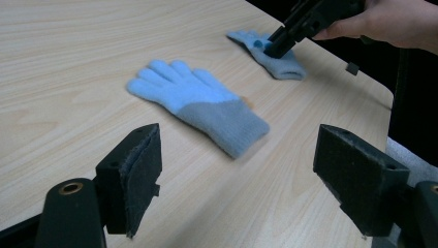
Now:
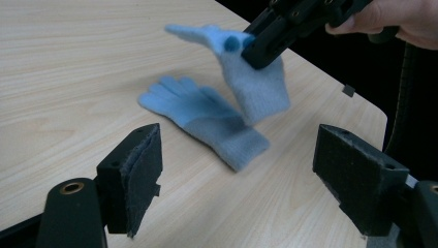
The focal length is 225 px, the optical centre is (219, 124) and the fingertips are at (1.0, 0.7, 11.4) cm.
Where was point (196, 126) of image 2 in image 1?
[190, 112]
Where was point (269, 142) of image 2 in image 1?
[269, 125]
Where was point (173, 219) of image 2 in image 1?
[167, 212]
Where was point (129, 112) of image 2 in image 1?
[117, 100]
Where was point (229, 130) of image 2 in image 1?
[225, 115]
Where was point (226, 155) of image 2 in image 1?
[223, 142]
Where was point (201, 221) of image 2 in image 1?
[198, 213]
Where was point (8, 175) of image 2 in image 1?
out of view
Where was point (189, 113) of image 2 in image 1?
[182, 98]
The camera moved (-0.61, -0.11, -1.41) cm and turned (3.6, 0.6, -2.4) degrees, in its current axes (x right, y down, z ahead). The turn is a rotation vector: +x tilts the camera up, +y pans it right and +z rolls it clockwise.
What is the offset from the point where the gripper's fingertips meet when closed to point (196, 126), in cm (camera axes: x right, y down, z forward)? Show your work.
In image 1: (190, 112)
Lens distortion: small
Without the rotation = (190, 112) rotated by (-3.6, -0.6, 2.4) degrees = (188, 125)
Disparity in x = 188 - 196 = -8 px, too small to triangulate
Estimated depth ≈ 20.5 cm
Right of the camera = (x - centre x) * depth / focal length = (196 - 219) * 20.5 / 225 = -2.1 cm
Down from the camera = (y - centre y) * depth / focal length = (126 - 124) * 20.5 / 225 = 0.2 cm
Offset = (right, down, depth) - fingertips = (-2.1, 0.2, 20.5) - (1.0, 0.7, 11.4) = (-3.1, -0.5, 9.1) cm
Would closing now pinch that exact spot? no
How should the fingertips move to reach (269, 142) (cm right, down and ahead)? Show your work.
In image 1: (269, 125)
Lens distortion: small
Without the rotation = (269, 125) rotated by (-3.6, -0.6, 2.4) degrees = (266, 141)
Disparity in x = 266 - 269 = -3 px, too small to triangulate
Estimated depth ≈ 22.8 cm
Right of the camera = (x - centre x) * depth / focal length = (269 - 219) * 22.8 / 225 = 5.1 cm
Down from the camera = (y - centre y) * depth / focal length = (142 - 124) * 22.8 / 225 = 1.8 cm
Offset = (right, down, depth) - fingertips = (5.1, 1.8, 22.8) - (1.0, 0.7, 11.4) = (4.1, 1.1, 11.4) cm
Would closing now pinch that exact spot? no
